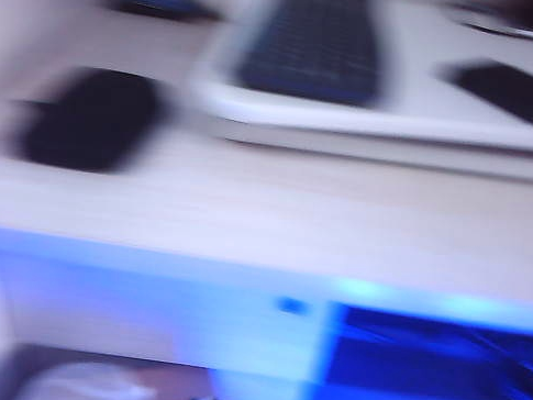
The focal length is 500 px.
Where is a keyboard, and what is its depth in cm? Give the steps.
Location: (314, 52)
Endpoints: (263, 29), (377, 47)
Size in the image = √((377 − 263)² + (47 − 29)²) = 115 px
Real size ≈ 11.8 cm
Depth = focal length × real size / size in the image = 500 × 11.8 / 115 = 51.3 cm
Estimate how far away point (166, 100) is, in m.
0.49
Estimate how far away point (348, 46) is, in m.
0.50
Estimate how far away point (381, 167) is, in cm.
46.3
